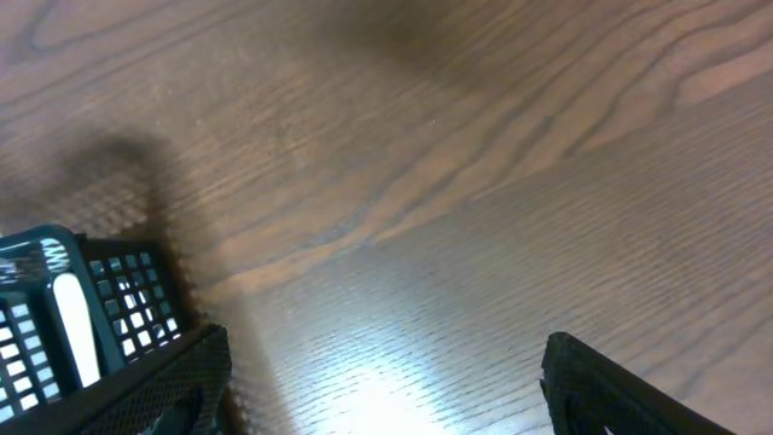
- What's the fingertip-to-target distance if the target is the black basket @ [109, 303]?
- ~20.5 cm
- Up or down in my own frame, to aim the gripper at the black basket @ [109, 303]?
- down
